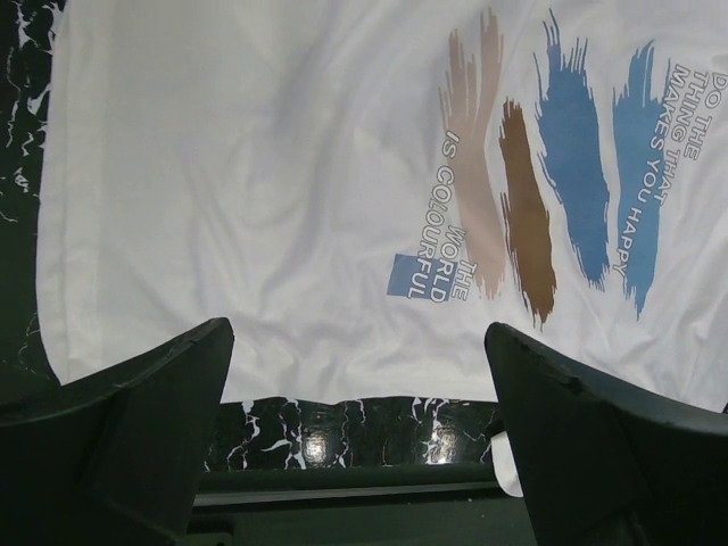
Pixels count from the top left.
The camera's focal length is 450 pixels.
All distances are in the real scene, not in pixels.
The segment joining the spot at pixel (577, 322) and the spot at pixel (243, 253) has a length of 27.6 centimetres.
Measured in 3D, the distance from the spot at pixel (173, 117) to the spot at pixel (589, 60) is 27.5 centimetres.
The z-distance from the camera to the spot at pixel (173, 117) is 26.2 centimetres.
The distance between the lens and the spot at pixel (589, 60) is 30.0 centimetres.
